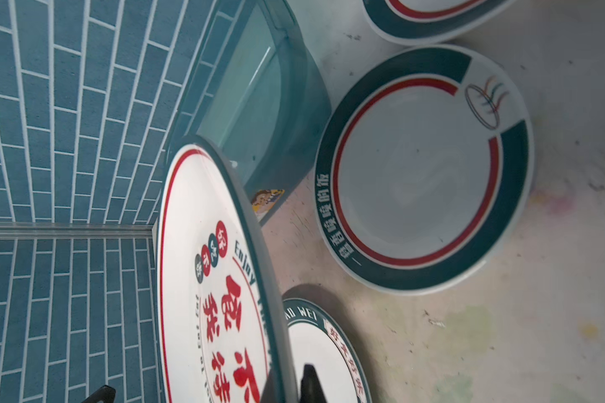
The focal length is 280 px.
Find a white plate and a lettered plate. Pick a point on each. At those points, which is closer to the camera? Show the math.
White plate: pixel (320, 344), depth ≈ 31.1 cm
Lettered plate: pixel (423, 175), depth ≈ 23.0 cm
Compare the depths: 23.0 < 31.1
Closer: lettered plate
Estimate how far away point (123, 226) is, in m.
0.932
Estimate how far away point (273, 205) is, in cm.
36.8
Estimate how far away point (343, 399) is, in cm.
28.6
